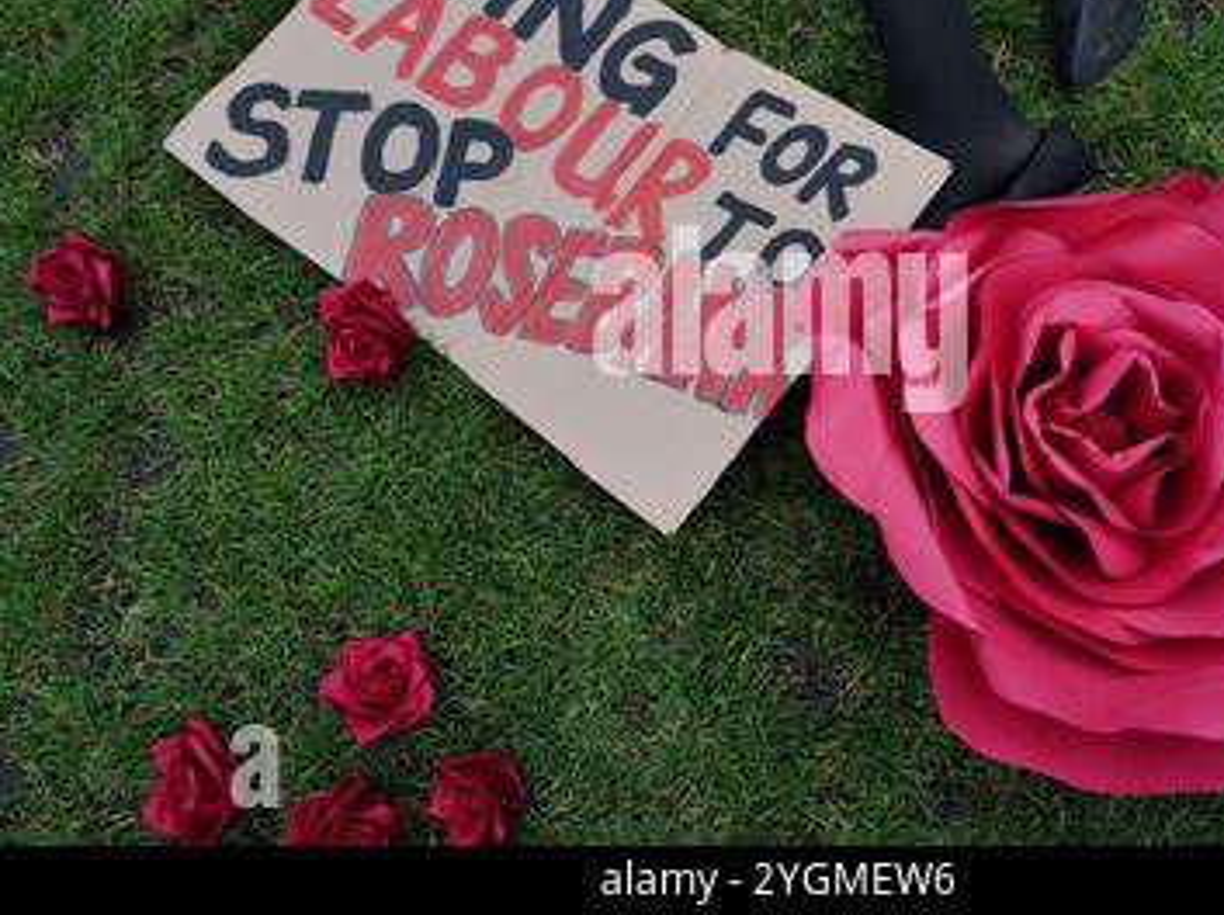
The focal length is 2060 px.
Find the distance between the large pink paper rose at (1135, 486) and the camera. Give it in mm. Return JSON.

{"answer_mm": 1441}

